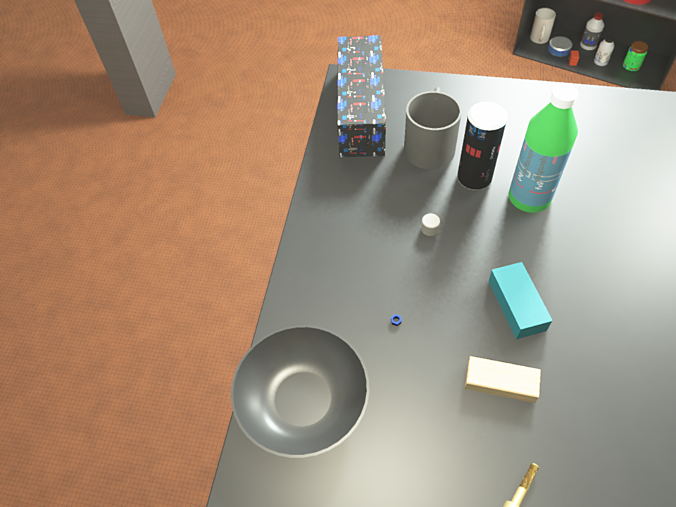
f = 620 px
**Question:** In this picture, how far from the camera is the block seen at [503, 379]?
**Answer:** approximately 74.1 cm

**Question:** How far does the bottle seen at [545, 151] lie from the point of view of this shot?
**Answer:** approximately 79.8 cm

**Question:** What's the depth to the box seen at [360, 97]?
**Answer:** approximately 94.9 cm

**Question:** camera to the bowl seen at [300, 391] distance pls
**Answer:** approximately 76.3 cm

